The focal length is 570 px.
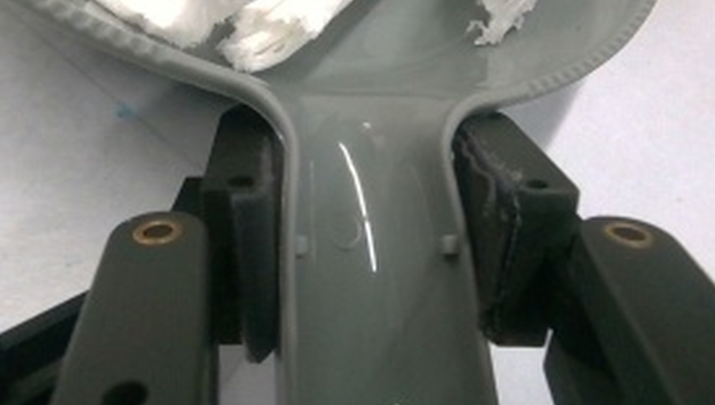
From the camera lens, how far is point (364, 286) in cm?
8.7

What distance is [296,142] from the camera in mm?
92

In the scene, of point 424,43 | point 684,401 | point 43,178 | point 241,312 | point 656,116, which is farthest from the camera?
point 656,116

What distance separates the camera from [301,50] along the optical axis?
11.5 cm

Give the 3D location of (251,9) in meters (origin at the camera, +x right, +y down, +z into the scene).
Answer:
(-0.020, -0.036, 0.105)

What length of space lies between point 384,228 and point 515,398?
0.056 meters

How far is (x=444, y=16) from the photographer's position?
12.9cm

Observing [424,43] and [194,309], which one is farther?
[424,43]

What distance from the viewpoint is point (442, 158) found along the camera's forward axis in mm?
96

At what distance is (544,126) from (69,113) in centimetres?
10.9

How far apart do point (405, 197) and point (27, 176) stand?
2.78 inches

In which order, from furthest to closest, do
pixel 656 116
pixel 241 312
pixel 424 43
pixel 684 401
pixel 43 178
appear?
pixel 656 116, pixel 424 43, pixel 43 178, pixel 241 312, pixel 684 401

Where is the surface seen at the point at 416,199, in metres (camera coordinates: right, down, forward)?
(0.009, 0.000, 0.094)

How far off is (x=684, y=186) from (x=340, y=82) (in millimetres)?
99

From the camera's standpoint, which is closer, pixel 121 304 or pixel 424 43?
pixel 121 304

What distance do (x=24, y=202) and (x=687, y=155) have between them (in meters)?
0.160

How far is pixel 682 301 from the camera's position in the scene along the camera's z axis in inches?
2.67

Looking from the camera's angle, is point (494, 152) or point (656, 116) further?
point (656, 116)

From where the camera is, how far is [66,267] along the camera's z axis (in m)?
0.100

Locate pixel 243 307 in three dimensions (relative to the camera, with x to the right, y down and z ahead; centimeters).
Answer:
(-1.7, 1.5, 8.2)

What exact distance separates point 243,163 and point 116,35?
2.8 cm

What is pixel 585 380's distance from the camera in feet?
0.249

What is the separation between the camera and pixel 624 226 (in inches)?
3.21
